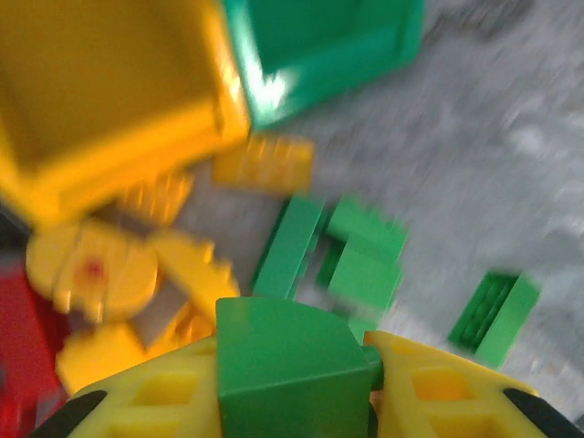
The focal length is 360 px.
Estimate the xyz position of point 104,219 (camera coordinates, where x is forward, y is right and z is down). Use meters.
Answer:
(0.212, -0.114, 0.000)

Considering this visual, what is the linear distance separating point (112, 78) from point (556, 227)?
334 millimetres

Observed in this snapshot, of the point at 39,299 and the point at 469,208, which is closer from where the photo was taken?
the point at 39,299

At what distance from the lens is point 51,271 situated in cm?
17.7

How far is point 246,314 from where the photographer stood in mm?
89

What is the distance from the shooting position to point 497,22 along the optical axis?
0.282 m

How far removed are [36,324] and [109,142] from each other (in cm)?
9.6

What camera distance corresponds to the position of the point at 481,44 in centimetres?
27.8

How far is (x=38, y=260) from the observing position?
17.6cm

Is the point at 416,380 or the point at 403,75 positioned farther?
the point at 403,75

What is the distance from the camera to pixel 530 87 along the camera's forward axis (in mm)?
284

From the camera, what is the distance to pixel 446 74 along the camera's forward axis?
269 millimetres

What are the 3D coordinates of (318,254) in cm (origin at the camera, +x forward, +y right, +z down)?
(23.8, 1.4, 2.3)

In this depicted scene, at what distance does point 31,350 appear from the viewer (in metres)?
0.172

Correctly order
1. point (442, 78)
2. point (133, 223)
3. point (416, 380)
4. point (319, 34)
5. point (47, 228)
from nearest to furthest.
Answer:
point (416, 380), point (47, 228), point (133, 223), point (319, 34), point (442, 78)

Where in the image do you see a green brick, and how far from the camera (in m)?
(283, 351), 0.076 m

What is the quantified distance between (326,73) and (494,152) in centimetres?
15.3

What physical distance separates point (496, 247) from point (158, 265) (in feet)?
0.772
